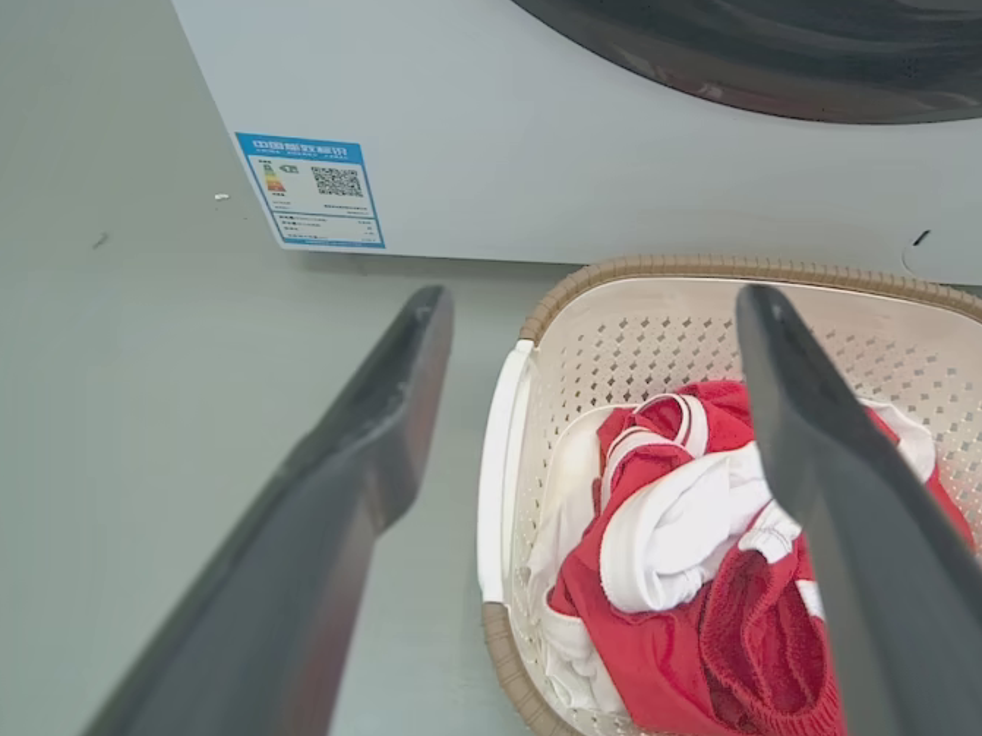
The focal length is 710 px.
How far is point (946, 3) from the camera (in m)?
0.297
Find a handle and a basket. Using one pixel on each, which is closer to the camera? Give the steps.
Handle: pixel (514, 375), depth ≈ 33.6 cm
Basket: pixel (625, 335), depth ≈ 40.6 cm
Depths: 33.6 < 40.6
Answer: handle
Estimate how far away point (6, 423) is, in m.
0.434
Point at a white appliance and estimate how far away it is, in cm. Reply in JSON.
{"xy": [444, 138], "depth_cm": 40.9}
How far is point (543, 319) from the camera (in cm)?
35.0
